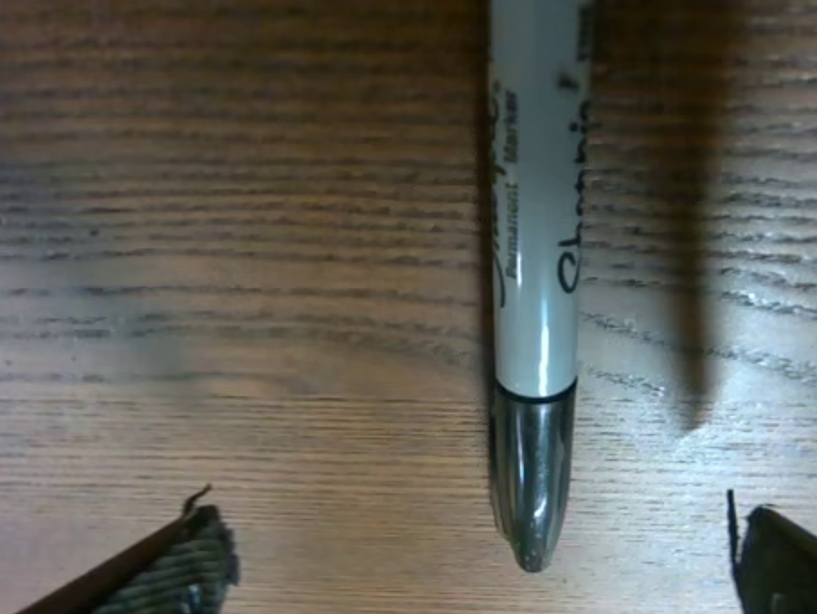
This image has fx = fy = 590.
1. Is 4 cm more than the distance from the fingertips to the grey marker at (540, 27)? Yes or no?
No.
